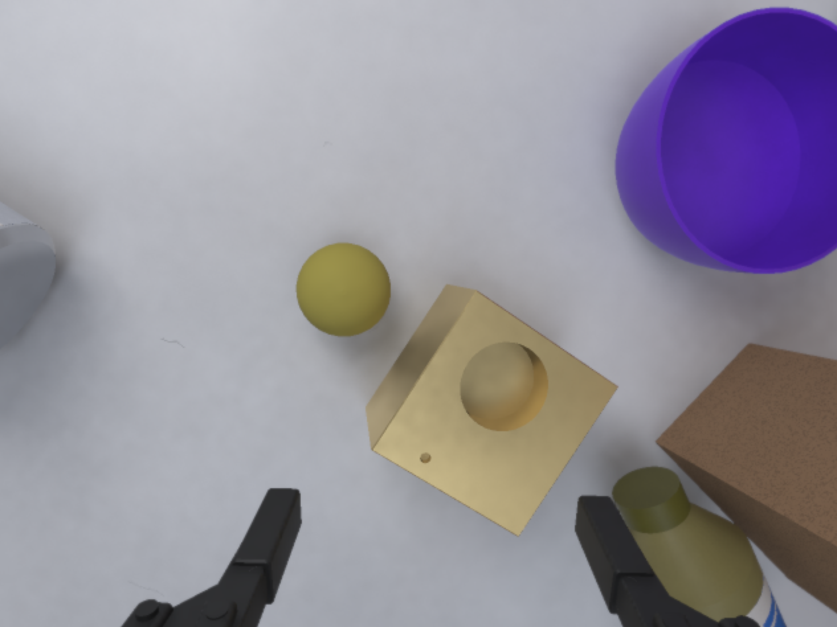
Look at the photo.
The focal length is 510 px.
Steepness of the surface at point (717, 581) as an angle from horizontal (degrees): 36
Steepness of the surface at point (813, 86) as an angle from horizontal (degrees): 81
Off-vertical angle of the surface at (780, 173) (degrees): 90
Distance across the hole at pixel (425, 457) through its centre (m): 0.004
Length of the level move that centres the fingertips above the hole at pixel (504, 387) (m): 0.043
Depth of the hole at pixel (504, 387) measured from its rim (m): 0.015
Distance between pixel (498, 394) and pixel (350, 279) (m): 0.076
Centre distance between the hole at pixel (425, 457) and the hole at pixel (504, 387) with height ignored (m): 0.040
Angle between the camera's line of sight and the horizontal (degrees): 80
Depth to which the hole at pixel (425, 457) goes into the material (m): 0.003
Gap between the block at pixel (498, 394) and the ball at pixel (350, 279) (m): 0.019
